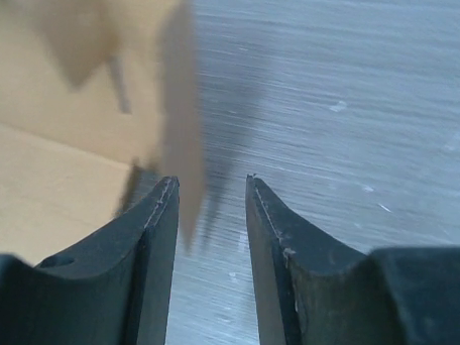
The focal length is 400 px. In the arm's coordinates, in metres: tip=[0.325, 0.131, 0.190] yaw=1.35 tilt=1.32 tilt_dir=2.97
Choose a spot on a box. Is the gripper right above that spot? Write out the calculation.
Box: pixel (48, 161)
Spot straight below the gripper: (252, 254)
Offset right in the image ~ -0.186 m
Offset up in the image ~ 0.087 m
Image right, in the arm's axes = (cos(yaw), sin(yaw)) = (cos(1.35), sin(1.35)) = (0.219, 0.976)
Image up, in the arm's axes = (-sin(yaw), cos(yaw)) = (-0.976, 0.219)
Move = offset right * image right + offset up * image up = -0.186 * (0.219, 0.976) + 0.087 * (-0.976, 0.219) = (-0.126, -0.162) m
Target = tip + move = (0.325, 0.131) + (-0.126, -0.162) = (0.199, -0.031) m
Distance to move = sqrt((-0.126)**2 + (-0.162)**2) = 0.205 m
Lined up (within 0.02 m)? 0.205 >= 0.02, so no
